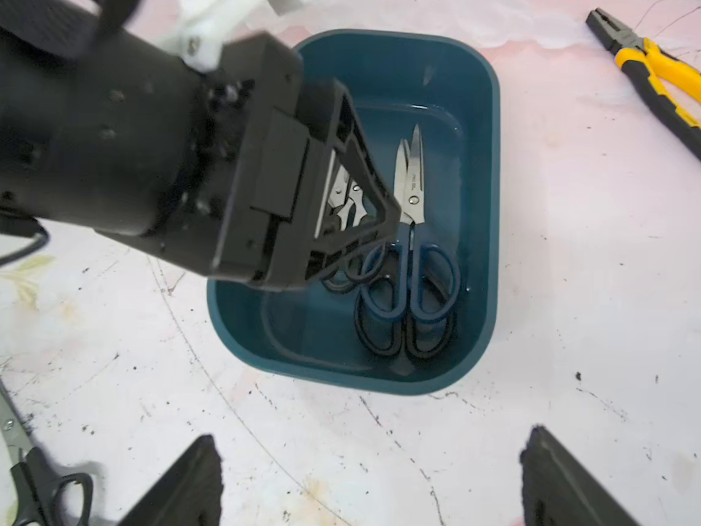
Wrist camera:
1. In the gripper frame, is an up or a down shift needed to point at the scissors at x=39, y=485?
down
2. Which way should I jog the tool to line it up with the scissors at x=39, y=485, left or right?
left
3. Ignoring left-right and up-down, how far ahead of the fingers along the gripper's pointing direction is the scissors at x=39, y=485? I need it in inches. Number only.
3.5
